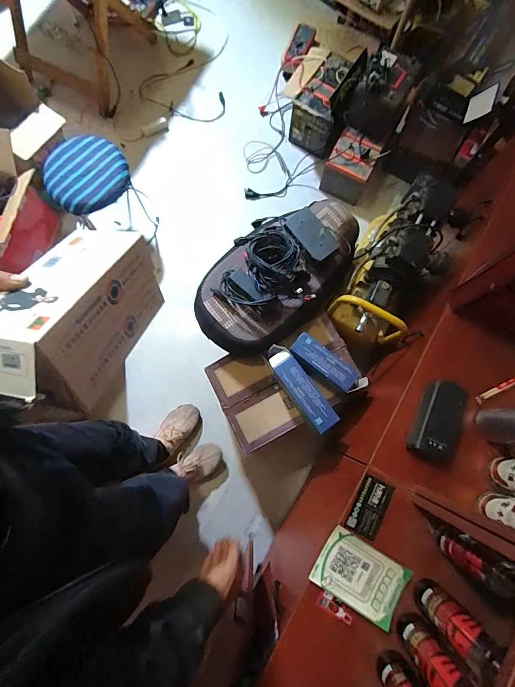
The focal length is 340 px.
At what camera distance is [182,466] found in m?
1.16

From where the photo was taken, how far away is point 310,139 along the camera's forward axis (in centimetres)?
145.2

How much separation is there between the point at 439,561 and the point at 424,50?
5.842 ft

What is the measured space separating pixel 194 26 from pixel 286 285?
1.59 m

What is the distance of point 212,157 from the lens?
1557 mm

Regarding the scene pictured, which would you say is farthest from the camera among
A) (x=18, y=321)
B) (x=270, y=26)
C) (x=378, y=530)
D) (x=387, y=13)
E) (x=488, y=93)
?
(x=270, y=26)

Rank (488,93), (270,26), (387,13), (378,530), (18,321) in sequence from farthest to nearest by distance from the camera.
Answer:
1. (270,26)
2. (387,13)
3. (488,93)
4. (378,530)
5. (18,321)

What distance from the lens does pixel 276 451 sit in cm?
128.6

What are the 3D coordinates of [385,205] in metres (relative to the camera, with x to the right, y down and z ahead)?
(0.582, -0.627, 1.527)

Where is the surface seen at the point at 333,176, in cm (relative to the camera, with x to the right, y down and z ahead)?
(31.2, -68.2, 137.2)

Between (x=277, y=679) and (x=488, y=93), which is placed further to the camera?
(x=488, y=93)

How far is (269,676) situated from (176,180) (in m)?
1.72

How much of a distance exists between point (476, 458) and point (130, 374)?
1137 mm

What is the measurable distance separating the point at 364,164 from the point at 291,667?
5.115 ft

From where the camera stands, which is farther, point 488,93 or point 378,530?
point 488,93

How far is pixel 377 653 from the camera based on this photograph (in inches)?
25.58

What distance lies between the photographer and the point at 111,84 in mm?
1498

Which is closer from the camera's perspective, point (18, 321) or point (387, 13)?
point (18, 321)

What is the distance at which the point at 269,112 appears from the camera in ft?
5.05

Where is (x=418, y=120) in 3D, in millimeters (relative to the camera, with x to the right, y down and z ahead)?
(642, -891, 1343)

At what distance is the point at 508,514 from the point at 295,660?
534 millimetres

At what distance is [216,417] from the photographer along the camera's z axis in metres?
1.33

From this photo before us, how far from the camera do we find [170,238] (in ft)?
5.04
